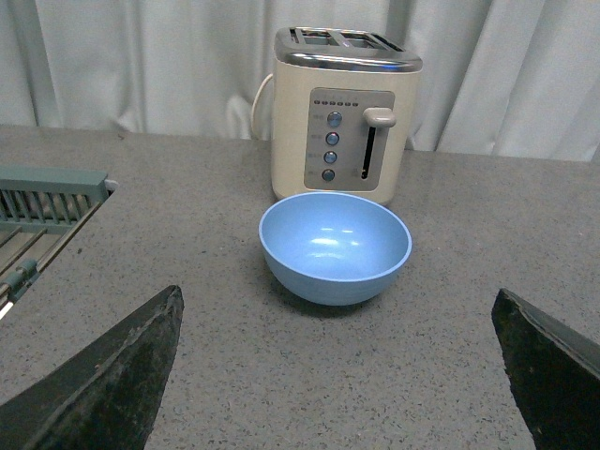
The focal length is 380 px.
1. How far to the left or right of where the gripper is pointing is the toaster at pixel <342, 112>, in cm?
Right 3.5 cm
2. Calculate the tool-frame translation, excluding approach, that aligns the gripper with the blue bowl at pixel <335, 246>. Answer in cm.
Right 2.8 cm / down 15.0 cm
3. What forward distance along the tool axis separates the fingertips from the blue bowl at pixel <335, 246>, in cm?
26.3 cm
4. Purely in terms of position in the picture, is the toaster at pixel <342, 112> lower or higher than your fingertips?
Higher
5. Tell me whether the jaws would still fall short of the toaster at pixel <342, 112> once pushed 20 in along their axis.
No
